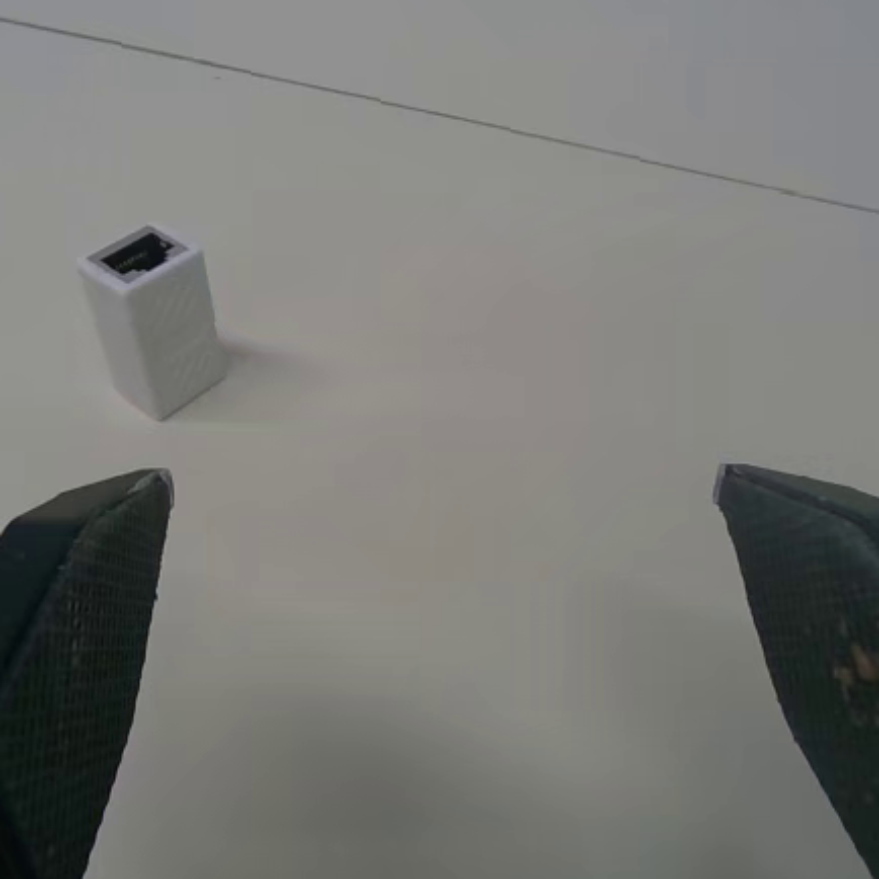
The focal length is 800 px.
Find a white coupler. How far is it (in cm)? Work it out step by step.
Pixel: (152, 318)
Endpoints: (130, 232), (186, 406)
Size in the image = √((186 − 130)² + (406 − 232)²) = 183 px
Actual size ≈ 4.3 cm
Depth = focal length × actual size ÷ size in the image = 800 × 4.3 ÷ 183 = 18.8 cm
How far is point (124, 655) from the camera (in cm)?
8.4
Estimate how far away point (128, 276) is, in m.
0.168
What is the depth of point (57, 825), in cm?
6.5
